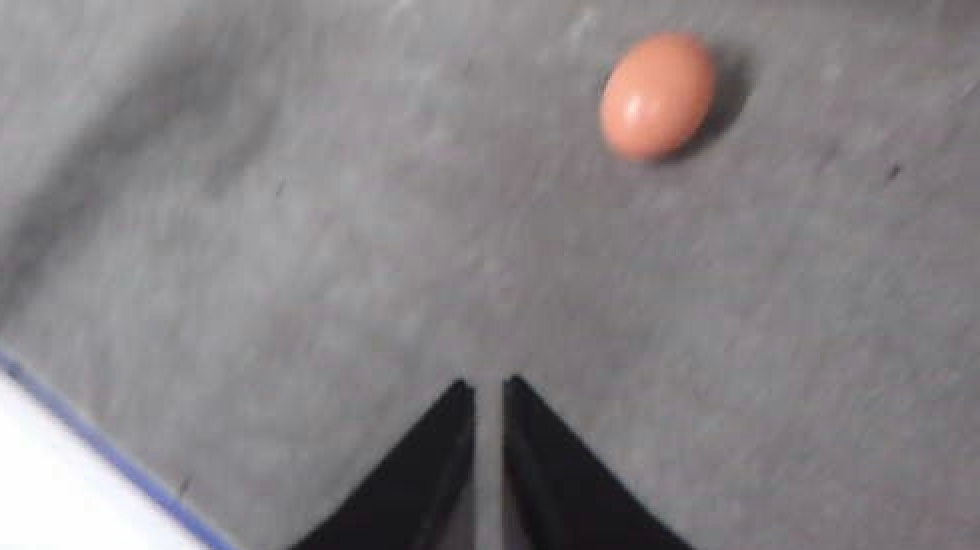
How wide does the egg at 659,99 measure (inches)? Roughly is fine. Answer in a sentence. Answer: Measured across, the egg at 659,99 comes to 2in.
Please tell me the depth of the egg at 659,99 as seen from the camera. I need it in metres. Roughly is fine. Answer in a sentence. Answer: Along the camera's viewing axis, the egg at 659,99 is 0.36m out.
